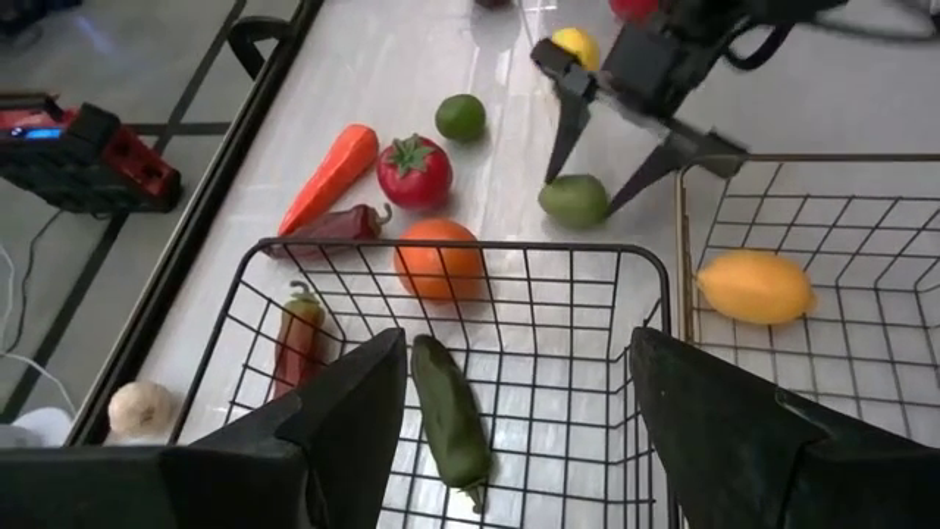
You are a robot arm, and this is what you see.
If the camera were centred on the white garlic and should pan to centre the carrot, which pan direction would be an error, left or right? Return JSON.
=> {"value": "left"}
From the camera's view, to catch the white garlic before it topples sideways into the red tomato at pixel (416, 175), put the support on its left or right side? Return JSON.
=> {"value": "right"}
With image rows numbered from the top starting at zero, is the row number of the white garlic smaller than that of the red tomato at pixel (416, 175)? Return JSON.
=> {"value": "no"}
